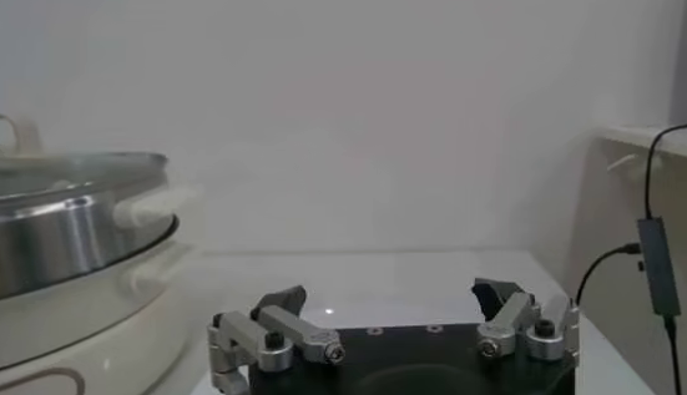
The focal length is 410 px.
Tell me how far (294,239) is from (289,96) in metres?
0.26

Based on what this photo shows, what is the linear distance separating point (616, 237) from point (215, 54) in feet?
2.52

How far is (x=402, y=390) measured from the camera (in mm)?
126

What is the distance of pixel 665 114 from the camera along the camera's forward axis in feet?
2.14

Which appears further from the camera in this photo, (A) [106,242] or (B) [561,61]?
(B) [561,61]

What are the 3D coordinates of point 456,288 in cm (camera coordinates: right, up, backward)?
(16.5, -13.2, -59.3)

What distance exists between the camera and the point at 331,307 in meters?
0.56

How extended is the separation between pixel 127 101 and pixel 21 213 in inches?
17.17

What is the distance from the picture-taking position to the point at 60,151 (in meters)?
0.74

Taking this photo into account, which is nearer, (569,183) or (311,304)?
(311,304)

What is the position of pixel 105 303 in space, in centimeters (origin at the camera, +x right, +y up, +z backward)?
(-20.4, -9.1, -36.7)

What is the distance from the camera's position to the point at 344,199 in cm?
73.4

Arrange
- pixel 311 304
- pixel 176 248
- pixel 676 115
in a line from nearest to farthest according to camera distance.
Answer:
pixel 176 248 < pixel 311 304 < pixel 676 115

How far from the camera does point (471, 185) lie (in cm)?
71.1

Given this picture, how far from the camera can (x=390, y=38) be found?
648 millimetres

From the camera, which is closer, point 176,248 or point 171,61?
point 176,248

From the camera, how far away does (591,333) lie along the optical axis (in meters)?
0.46

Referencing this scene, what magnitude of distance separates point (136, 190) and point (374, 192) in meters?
0.42

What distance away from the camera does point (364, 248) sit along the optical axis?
2.481ft

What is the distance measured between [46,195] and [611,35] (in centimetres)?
76.3

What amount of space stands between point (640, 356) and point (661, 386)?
0.05 meters

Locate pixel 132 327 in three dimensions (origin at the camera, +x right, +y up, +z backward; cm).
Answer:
(-19.2, -11.8, -39.0)

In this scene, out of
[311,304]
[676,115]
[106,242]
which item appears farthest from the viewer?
[676,115]
